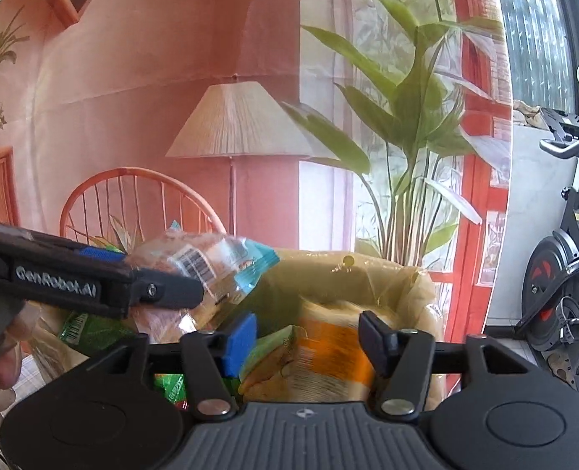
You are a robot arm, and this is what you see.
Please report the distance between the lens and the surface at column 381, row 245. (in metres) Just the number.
0.510

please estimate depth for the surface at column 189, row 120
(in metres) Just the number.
0.471

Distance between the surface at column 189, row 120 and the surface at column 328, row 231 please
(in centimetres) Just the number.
29.3

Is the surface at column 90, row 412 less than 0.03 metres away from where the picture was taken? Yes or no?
no

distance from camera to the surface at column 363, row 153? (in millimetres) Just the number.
477

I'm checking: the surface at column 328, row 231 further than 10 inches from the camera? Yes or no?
yes

